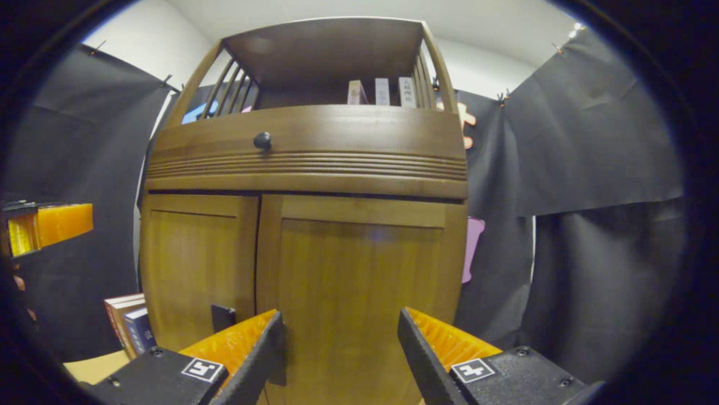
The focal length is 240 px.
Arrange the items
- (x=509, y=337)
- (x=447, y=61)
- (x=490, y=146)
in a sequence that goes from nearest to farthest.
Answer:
(x=509, y=337), (x=490, y=146), (x=447, y=61)

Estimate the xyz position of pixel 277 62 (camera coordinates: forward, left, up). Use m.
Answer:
(0.590, 0.254, 0.541)

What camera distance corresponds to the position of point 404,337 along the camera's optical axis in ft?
0.400

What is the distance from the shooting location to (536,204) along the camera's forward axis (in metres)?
0.715

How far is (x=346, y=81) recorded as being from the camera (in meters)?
0.703

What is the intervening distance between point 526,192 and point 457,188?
79.0 centimetres

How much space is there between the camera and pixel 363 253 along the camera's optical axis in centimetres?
27.5

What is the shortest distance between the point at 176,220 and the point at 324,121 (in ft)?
0.968

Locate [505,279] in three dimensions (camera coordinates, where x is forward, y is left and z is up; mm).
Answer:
(783, -640, -350)

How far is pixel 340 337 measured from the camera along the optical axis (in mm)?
256

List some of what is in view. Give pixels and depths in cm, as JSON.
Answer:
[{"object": "dark handles", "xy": [223, 317], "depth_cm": 22.6}]

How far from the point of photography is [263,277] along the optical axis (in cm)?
27.0

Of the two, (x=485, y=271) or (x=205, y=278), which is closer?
(x=205, y=278)

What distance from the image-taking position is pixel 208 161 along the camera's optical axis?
0.297 meters

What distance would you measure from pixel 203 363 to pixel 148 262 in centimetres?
38.8

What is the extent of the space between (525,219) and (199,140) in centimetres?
116.5

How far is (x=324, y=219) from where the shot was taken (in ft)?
0.931

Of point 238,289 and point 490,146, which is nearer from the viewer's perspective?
point 238,289
